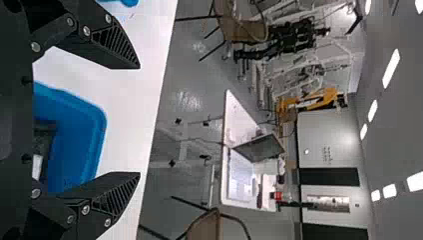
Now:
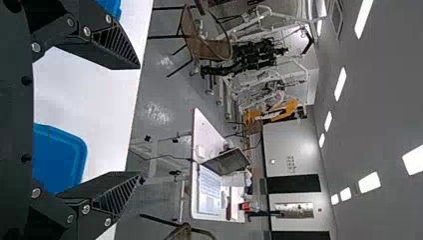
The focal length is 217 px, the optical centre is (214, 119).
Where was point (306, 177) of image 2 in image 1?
[343, 170]
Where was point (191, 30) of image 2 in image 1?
[224, 10]
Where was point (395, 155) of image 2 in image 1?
out of view
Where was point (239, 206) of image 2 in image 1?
[271, 195]
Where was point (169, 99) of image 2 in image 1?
[200, 83]
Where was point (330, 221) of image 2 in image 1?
[369, 218]
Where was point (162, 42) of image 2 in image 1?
[193, 24]
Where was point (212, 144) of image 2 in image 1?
[244, 129]
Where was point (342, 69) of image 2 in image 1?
[395, 52]
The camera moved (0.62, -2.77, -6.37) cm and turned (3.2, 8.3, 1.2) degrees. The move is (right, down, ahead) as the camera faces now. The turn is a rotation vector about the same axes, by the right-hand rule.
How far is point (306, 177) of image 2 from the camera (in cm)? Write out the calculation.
In image 1: (343, 170)
Lens distortion: small
Corrected for the turn = (343, 170) rotated by (-3.2, -8.3, -1.2) degrees = (306, 177)
Disparity in x = 306 − 306 = 0 px, too small to triangulate
Depth by eye ≈ 771.9 cm
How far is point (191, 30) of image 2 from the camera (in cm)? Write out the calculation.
In image 1: (224, 10)
Lens distortion: small
Corrected for the turn = (224, 10) rotated by (-3.2, -8.3, -1.2) degrees = (191, 24)
Disparity in y = 24 − 30 = -6 px, too small to triangulate
Depth by eye ≈ 207.2 cm
